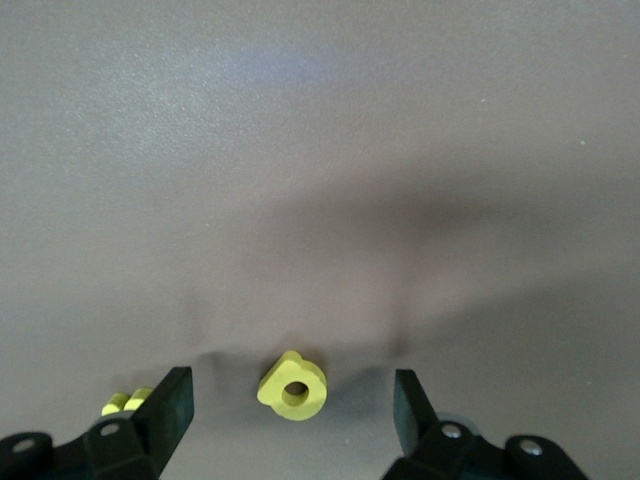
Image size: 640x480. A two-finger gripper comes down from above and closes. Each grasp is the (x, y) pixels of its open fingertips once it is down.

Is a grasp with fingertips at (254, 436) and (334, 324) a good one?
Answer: Yes

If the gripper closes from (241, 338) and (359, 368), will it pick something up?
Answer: No

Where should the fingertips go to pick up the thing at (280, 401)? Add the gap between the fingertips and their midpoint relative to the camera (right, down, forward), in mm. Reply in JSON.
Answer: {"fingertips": [[236, 373], [352, 396]], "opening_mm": 50, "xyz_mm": [-12, 60, 162]}

